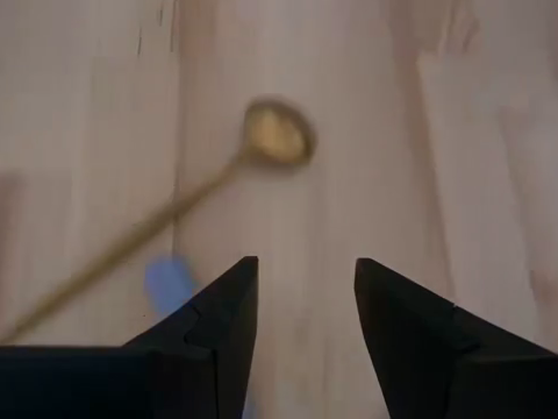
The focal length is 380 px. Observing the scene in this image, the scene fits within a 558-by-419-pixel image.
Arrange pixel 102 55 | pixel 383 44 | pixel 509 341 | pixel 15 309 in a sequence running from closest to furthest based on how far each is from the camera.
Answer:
pixel 509 341
pixel 15 309
pixel 102 55
pixel 383 44

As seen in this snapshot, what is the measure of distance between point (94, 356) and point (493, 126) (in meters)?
0.25

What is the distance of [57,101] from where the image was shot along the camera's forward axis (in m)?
0.18

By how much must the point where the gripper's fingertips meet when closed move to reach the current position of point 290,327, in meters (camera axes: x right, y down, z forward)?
(-0.005, 0.035, 0.066)

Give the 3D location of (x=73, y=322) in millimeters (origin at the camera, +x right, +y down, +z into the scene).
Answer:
(-89, 49, 161)

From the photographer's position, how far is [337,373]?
0.17 meters

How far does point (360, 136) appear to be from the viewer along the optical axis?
20.7 cm

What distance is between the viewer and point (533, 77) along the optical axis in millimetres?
238

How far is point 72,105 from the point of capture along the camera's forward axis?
18.6 centimetres

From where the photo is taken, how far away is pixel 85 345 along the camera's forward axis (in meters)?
0.16

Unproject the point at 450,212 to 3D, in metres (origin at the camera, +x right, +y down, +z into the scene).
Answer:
(0.093, 0.002, 0.204)

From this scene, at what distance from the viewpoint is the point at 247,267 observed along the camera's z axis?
9.6 cm

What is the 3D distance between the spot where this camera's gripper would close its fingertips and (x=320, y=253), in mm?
78

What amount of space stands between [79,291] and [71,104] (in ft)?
0.30

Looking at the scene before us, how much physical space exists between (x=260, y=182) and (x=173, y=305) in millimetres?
72

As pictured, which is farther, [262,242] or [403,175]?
[403,175]

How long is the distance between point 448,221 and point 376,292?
0.438ft

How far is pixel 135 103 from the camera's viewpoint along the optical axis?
0.627 ft

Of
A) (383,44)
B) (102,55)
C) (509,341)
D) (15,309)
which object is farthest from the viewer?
(383,44)

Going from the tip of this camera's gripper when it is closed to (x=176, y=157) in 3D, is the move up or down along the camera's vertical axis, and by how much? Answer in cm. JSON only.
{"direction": "up", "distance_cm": 4.6}

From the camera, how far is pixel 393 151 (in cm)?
20.8

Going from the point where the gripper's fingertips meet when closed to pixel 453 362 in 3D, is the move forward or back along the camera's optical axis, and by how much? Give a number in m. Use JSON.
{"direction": "back", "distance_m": 0.051}

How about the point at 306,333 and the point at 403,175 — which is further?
the point at 403,175

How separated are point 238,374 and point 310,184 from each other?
0.13 m

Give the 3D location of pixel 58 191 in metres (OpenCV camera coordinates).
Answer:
(-0.103, -0.008, 0.174)

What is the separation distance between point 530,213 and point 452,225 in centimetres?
5.0
